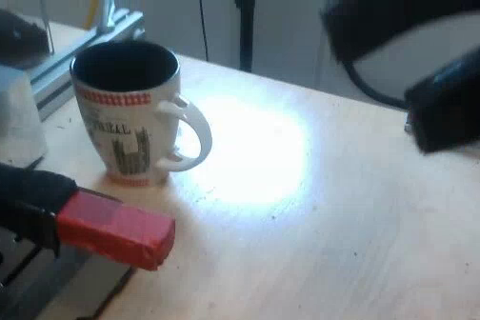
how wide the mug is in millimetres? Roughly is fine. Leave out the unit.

78

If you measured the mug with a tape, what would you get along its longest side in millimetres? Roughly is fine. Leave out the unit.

112

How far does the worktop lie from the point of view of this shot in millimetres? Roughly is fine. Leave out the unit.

430

